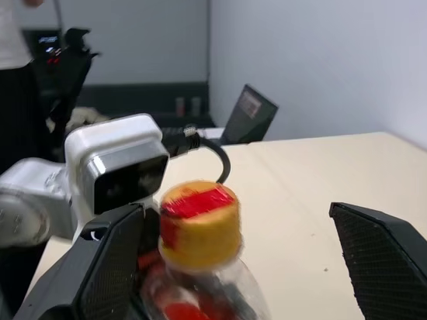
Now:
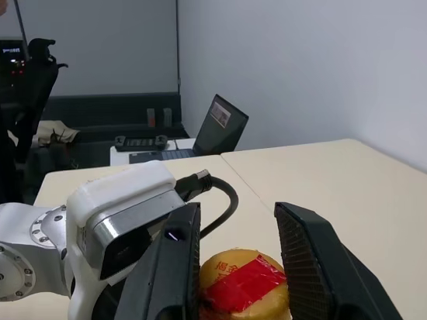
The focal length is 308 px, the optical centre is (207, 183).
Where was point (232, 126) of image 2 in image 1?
[261, 117]
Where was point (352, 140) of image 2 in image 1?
[384, 133]
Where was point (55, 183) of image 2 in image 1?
hidden
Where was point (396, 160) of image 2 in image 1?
out of view
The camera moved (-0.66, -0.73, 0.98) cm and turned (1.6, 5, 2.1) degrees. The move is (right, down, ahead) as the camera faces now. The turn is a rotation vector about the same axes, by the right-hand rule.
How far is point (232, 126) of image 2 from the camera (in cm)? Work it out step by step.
Same point in image 1: (261, 117)
Lens distortion: small
With the camera's turn undone = (261, 117) rotated by (-1.6, -5, -2.1) degrees = (231, 125)
Parallax in x = 231 − 232 = -1 px, too small to triangulate
Depth ≈ 98.7 cm
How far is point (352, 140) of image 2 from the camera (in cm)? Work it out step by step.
Same point in image 1: (384, 133)
Lens distortion: small
With the camera's turn undone = (384, 133) rotated by (-1.6, -5, -2.1) degrees = (348, 138)
Parallax in x = 348 − 352 = -4 px, too small to triangulate
Depth ≈ 84.1 cm
